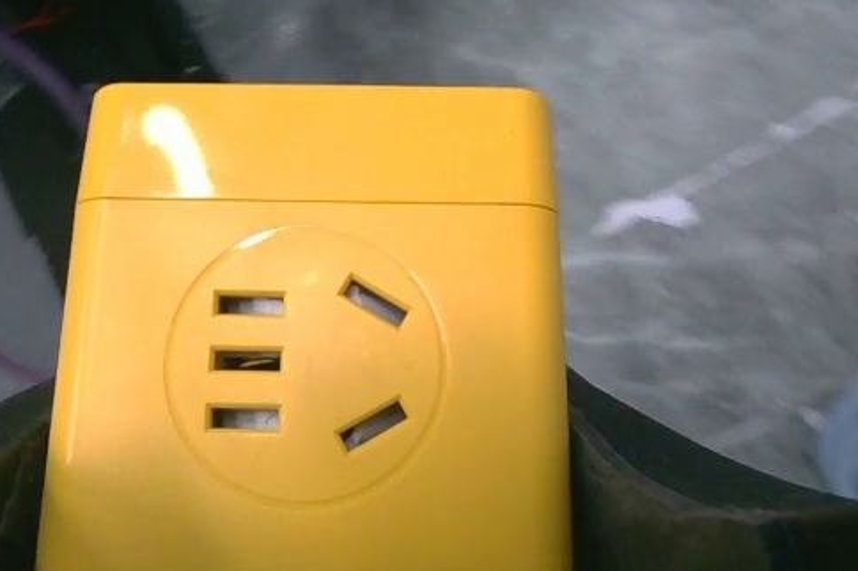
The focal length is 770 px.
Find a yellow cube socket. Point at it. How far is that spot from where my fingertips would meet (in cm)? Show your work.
Where the fingertips would meet: at (331, 334), depth ≈ 14.9 cm
Yellow cube socket: at (307, 426), depth ≈ 8.7 cm
Ahead = object depth − fingertip depth = 8.7 − 14.9 = -6.2 cm
Right of the fingertips ≈ 0.0 cm
Down from the fingertips ≈ 0.3 cm
Distance = √(ahead² + right² + down²) = √((-6.2)² + 0.0² + 0.3²) = 6.2 cm
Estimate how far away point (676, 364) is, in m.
0.261
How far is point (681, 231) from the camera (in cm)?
26.0
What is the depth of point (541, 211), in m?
0.094
